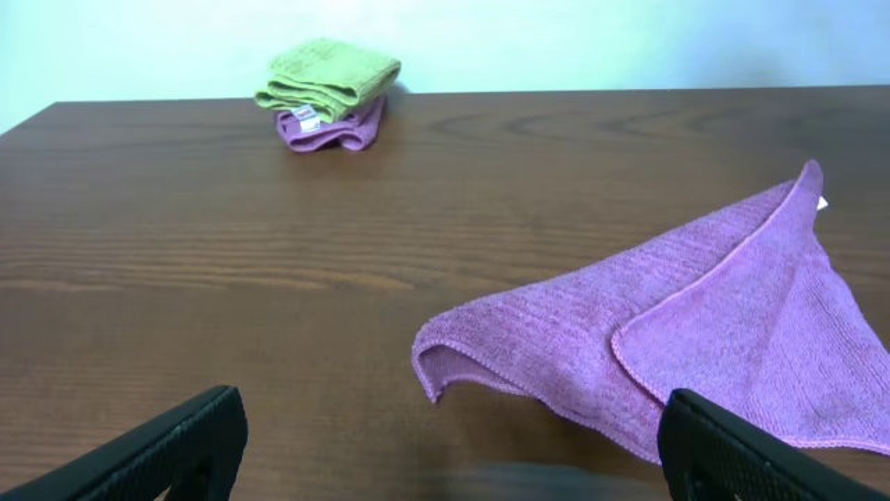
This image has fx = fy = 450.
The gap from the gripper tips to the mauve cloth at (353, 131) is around 41.0 centimetres.
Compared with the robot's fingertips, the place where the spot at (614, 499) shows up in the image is lower.
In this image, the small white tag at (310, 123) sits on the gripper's left.
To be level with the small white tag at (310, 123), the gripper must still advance 39.5 centimetres.
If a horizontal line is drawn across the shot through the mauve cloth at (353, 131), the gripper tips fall below it.
